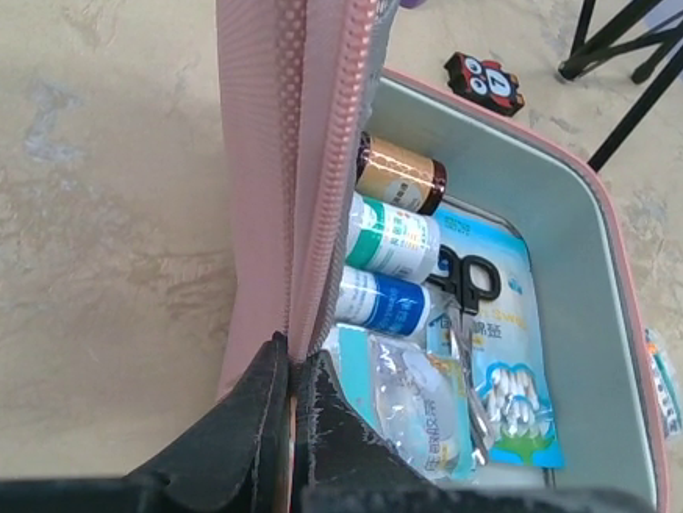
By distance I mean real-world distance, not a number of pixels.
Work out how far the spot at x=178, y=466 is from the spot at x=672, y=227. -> about 63.8 cm
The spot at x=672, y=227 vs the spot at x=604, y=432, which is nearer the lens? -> the spot at x=604, y=432
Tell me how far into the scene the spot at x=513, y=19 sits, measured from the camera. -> about 64.8 cm
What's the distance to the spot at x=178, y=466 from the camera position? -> about 7.8 cm
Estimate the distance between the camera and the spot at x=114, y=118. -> about 36.7 cm
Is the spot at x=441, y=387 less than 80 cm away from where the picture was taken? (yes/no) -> yes
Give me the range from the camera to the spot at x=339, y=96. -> about 9.7 cm
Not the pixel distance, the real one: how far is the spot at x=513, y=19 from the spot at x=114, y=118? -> about 45.8 cm
